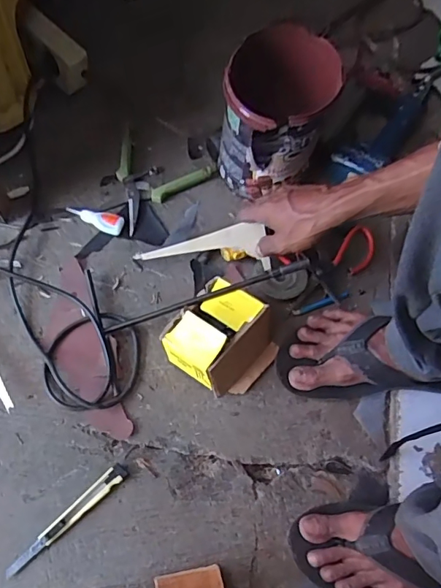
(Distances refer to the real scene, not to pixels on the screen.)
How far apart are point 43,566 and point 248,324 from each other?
1.259 feet

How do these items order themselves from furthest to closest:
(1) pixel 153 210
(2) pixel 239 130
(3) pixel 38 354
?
(1) pixel 153 210
(2) pixel 239 130
(3) pixel 38 354

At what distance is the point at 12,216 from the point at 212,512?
506 mm

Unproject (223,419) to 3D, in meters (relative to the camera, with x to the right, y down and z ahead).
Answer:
(0.002, 0.168, 0.600)

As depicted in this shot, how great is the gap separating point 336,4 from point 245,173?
0.433m

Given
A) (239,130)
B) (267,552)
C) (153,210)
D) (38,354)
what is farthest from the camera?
(153,210)

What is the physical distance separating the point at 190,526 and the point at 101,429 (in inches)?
6.56

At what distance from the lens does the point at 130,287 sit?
2.214ft

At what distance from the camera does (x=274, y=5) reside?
975 millimetres

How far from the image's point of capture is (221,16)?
3.170ft

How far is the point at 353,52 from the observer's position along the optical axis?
93.6cm

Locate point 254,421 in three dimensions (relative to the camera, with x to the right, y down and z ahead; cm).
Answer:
(4.3, 17.1, 60.3)

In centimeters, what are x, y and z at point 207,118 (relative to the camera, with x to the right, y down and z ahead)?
(-2.6, -24.8, 80.5)

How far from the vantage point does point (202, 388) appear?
24.27 inches

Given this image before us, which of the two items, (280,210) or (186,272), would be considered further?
(186,272)

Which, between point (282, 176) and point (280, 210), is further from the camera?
point (282, 176)

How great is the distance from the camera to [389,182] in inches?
20.81

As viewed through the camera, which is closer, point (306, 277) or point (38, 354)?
point (38, 354)

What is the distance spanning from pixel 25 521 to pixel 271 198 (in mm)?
491

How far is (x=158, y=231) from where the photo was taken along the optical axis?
0.721 metres

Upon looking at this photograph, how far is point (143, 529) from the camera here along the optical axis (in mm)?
520

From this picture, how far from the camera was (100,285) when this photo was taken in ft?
2.204

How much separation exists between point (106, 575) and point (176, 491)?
0.131m
